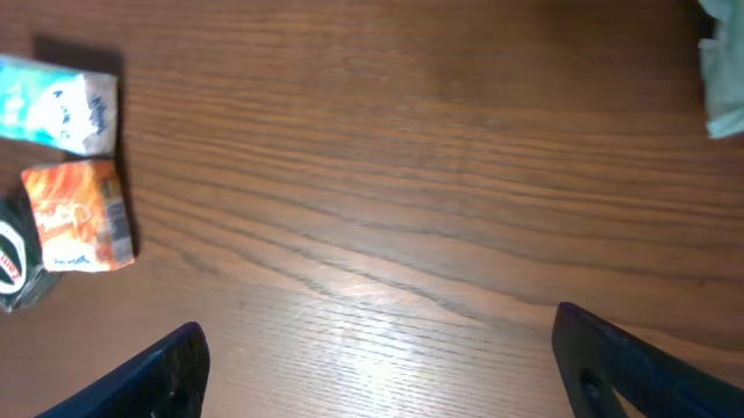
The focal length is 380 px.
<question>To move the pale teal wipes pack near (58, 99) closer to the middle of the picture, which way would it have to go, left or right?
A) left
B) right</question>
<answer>B)</answer>
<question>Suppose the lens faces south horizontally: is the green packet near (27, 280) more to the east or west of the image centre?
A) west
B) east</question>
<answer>B)</answer>
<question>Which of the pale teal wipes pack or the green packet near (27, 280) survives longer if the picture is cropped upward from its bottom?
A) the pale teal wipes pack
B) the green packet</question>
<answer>A)</answer>
